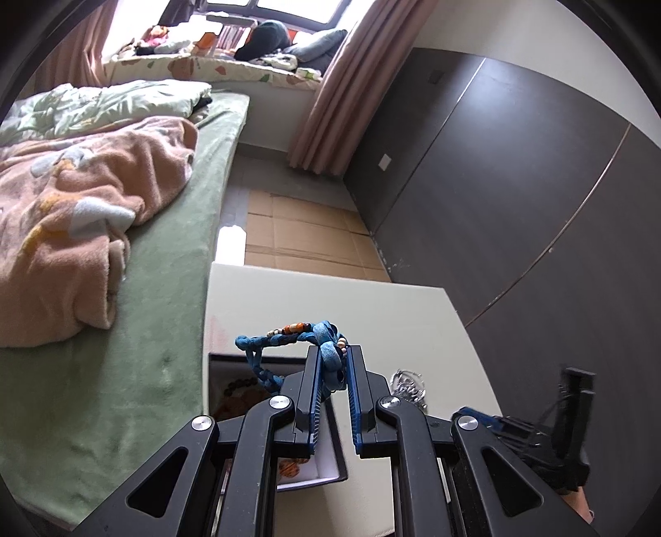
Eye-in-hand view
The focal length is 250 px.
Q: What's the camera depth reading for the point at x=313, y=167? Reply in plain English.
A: Looking through the camera, the point at x=313, y=167 is about 1581 millimetres away.
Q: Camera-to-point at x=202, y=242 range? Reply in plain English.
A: Seen from the camera, the point at x=202, y=242 lies at a depth of 340 millimetres.
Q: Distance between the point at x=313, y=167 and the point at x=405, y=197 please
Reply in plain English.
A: The real-world distance between the point at x=313, y=167 and the point at x=405, y=197 is approximately 738 millimetres.
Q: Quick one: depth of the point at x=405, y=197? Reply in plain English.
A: The camera is separated from the point at x=405, y=197 by 1165 millimetres.
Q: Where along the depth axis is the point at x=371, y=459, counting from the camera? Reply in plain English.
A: The z-distance from the camera to the point at x=371, y=459 is 229 millimetres.
